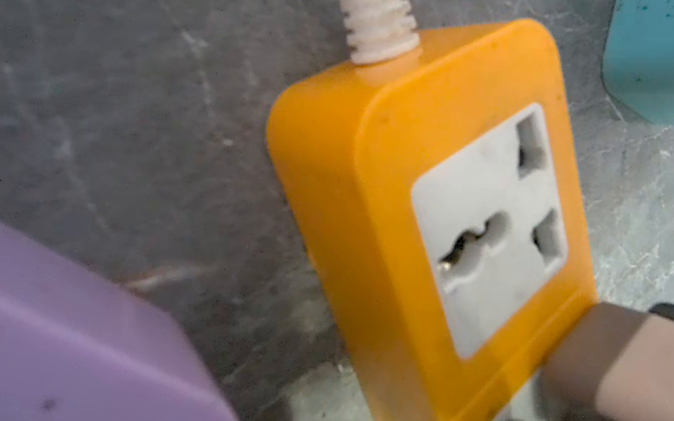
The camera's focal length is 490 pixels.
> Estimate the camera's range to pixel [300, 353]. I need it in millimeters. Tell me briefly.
Pixel [300, 353] has a depth from the camera of 106 millimeters.
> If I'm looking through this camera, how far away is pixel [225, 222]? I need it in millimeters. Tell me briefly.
The range from the camera to pixel [225, 222] is 94 millimeters.
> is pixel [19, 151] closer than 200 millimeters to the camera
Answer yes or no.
Yes
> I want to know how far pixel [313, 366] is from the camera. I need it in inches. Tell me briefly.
The distance from the camera to pixel [313, 366] is 4.3 inches.
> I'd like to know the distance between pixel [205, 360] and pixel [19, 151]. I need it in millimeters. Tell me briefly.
The distance separating pixel [205, 360] and pixel [19, 151] is roughly 45 millimeters.
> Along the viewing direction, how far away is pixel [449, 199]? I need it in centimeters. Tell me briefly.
Pixel [449, 199] sits 7.9 centimeters from the camera.
